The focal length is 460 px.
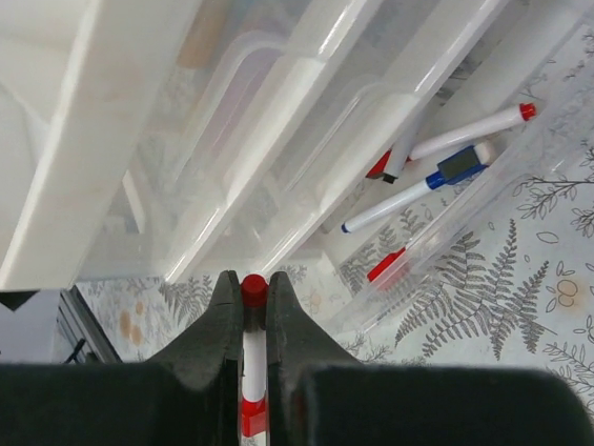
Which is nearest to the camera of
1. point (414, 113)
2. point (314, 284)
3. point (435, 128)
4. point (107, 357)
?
point (414, 113)

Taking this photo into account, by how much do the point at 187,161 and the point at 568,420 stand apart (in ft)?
0.63

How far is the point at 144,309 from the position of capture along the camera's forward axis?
1.946 ft

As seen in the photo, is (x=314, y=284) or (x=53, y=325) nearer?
(x=314, y=284)

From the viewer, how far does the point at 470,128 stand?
261 mm

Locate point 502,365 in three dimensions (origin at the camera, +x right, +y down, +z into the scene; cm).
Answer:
(11.2, 7.9, 25.9)

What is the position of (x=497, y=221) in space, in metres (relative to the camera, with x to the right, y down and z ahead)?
(0.113, -0.001, 0.266)

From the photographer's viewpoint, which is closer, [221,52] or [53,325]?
[221,52]

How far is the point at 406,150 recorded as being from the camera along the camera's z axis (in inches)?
11.17

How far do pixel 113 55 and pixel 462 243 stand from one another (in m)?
0.22

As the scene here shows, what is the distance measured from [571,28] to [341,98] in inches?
5.18

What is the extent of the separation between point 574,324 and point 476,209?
0.08 m

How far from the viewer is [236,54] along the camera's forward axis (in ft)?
0.54

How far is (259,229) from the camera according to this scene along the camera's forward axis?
0.28 meters

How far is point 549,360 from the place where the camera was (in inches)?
9.66

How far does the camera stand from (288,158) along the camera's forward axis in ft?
0.74

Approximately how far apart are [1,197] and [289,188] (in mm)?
148

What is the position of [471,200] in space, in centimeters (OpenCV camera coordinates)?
(10.2, -1.3, 27.8)

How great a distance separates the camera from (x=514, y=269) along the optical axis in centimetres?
25.9

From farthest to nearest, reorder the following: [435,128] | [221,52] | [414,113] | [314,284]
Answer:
[314,284] > [435,128] > [414,113] > [221,52]

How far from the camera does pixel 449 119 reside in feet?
0.94

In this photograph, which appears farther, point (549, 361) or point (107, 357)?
point (107, 357)

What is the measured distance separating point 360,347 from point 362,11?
0.24 metres
